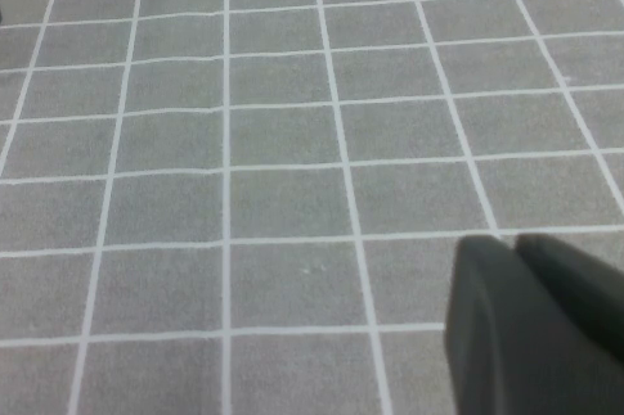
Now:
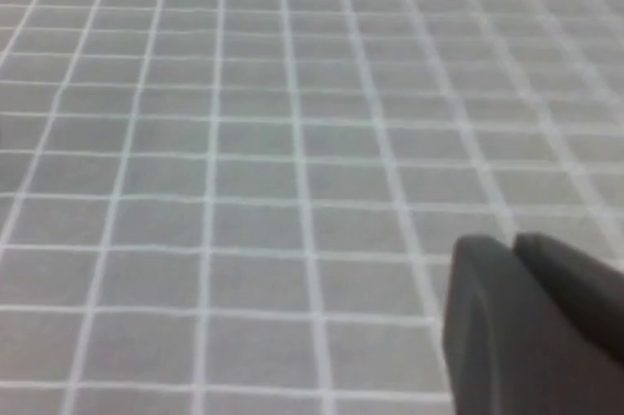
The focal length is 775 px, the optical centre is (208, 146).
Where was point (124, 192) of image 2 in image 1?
[136, 57]
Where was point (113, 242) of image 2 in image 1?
[129, 108]
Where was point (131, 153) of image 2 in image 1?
[141, 17]
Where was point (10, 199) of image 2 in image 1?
[20, 74]
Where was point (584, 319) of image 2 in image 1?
on the gripper
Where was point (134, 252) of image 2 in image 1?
[151, 116]
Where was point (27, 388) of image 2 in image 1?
[54, 256]
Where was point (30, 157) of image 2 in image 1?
[36, 30]
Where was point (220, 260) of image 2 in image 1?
[241, 116]
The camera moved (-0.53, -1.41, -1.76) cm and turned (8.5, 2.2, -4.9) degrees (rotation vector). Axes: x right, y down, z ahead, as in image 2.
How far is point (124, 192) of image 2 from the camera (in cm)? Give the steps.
Same point in image 1: (136, 57)
Lens distortion: small
Corrected for the turn = (136, 57) rotated by (-8.5, -2.2, 4.9) degrees = (109, 165)
Disparity in y = 165 − 192 = -27 px
Pixels from centre = 165 − 146 = 19 px
Depth = (focal length × move down − pixels from centre × move ahead) ÷ disparity = (775 × (-1.41) − 19 × (-1.76)) ÷ (-27) = (-1092.75 − (-33.44)) ÷ (-27) = -1059.31 ÷ (-27) = 39.2 cm
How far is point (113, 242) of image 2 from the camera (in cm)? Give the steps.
Same point in image 1: (129, 108)
Lens distortion: small
Corrected for the turn = (129, 108) rotated by (-8.5, -2.2, 4.9) degrees = (97, 215)
Disparity in y = 215 − 242 = -27 px
Pixels from centre = 215 − 146 = 69 px
Depth = (focal length × move down − pixels from centre × move ahead) ÷ disparity = (775 × (-1.41) − 69 × (-1.76)) ÷ (-27) = (-1092.75 − (-121.44)) ÷ (-27) = -971.31 ÷ (-27) = 36.0 cm
